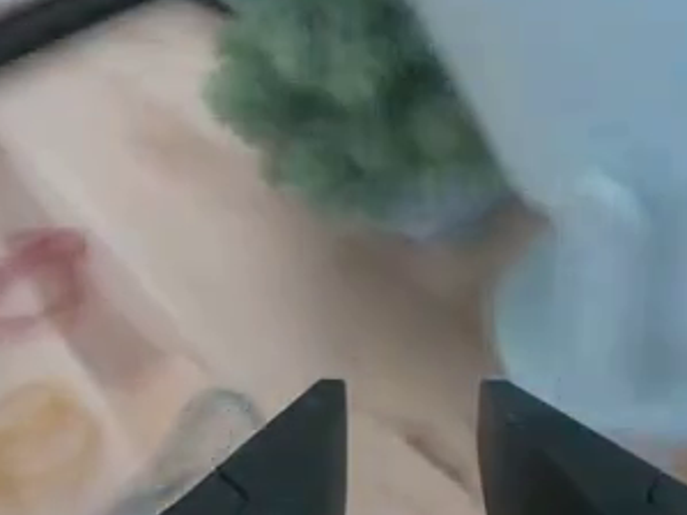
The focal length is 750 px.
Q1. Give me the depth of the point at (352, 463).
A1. The z-distance from the camera to the point at (352, 463) is 267 millimeters.

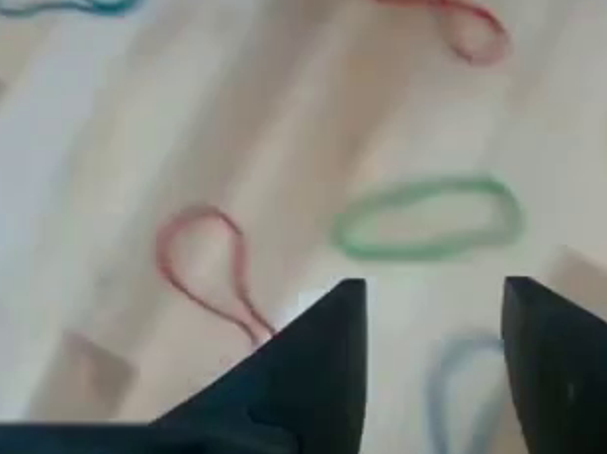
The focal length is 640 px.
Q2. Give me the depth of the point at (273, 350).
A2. The z-distance from the camera to the point at (273, 350) is 78 millimeters.

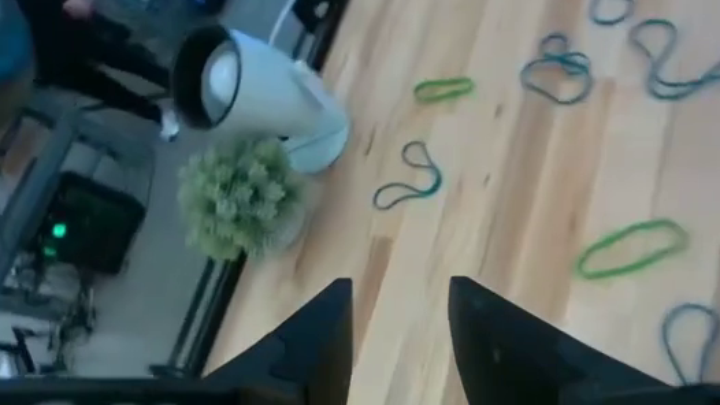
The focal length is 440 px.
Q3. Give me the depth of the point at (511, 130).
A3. The z-distance from the camera to the point at (511, 130) is 427 millimeters.

